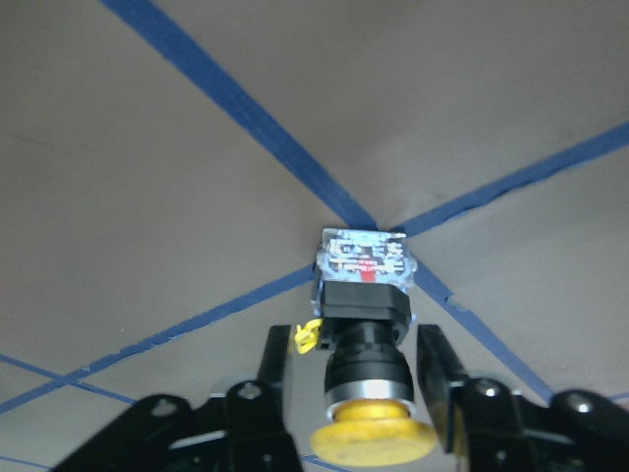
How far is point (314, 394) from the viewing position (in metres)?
0.310

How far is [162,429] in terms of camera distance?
9.6 cm

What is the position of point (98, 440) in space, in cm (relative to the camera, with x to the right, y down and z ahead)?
(-4.5, 4.2, 9.2)

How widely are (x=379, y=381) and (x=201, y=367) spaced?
0.174 m

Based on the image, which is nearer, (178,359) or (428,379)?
(428,379)

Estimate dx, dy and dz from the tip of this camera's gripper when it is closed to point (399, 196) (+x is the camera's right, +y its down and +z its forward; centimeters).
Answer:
(1.6, -5.2, 0.3)

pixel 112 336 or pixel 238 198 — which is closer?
pixel 238 198

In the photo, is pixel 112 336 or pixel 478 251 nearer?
pixel 478 251

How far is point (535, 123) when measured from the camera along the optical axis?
0.137m

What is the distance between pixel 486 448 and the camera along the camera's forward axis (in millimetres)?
81

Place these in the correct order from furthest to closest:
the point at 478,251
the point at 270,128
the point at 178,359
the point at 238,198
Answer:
the point at 178,359
the point at 478,251
the point at 238,198
the point at 270,128

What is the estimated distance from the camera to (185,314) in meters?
0.228

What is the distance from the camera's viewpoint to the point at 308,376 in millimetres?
285

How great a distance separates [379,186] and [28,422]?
36.2cm

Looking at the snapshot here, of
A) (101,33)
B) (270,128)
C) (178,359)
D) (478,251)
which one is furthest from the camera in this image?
(178,359)

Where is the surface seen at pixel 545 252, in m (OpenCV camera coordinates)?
(0.091, 0.007, 0.186)

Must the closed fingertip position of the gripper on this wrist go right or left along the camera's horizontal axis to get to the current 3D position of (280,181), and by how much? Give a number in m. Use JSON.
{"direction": "left", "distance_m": 0.026}

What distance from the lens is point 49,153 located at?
148 millimetres

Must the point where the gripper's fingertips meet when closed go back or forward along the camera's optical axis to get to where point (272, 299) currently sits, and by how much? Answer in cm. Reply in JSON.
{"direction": "forward", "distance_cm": 5.7}

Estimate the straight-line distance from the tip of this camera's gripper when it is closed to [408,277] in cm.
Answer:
3.0

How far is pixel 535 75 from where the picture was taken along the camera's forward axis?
125 millimetres

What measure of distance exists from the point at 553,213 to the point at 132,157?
149 mm

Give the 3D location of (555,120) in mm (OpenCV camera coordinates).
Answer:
(69, -34, 136)

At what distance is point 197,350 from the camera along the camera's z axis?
0.259 m

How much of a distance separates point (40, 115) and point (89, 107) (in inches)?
0.64

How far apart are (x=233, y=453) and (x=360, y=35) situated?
0.327 ft

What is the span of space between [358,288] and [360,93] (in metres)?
0.063
